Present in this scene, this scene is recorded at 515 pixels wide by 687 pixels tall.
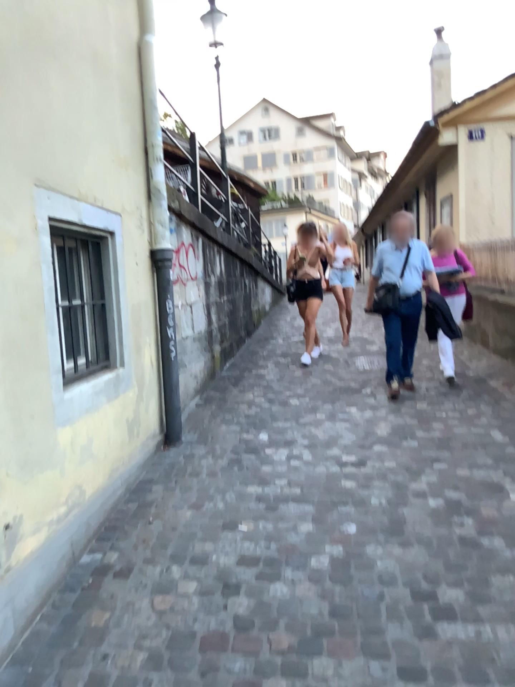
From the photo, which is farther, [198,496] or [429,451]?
[429,451]

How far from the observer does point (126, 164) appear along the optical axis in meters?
3.47

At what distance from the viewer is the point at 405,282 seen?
4930 millimetres

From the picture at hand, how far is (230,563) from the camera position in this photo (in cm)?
243

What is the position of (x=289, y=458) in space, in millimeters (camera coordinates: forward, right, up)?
(3557, 208, -768)

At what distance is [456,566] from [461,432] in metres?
1.71

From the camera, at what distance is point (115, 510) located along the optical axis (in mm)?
2965

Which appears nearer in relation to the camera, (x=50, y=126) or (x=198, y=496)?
(x=50, y=126)

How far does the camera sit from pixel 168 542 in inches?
103

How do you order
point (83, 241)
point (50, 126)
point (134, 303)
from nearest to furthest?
point (50, 126), point (83, 241), point (134, 303)

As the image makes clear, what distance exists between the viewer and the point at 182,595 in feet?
7.29

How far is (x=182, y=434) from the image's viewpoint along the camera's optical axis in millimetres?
4102

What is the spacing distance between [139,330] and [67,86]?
151 centimetres

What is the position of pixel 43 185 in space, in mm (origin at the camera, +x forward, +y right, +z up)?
(2441, -916, 647)

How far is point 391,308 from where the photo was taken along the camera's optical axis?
4.91 m

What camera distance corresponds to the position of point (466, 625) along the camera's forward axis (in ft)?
6.58

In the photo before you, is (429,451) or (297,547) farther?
(429,451)

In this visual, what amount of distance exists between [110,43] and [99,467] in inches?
93.6

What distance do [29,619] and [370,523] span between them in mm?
1527

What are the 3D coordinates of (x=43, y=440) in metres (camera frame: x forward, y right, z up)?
(2.26, -0.85, -0.41)

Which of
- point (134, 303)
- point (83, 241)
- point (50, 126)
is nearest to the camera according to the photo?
point (50, 126)

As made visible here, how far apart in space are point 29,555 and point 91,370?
1058mm

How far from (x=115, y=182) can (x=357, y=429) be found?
7.58 ft
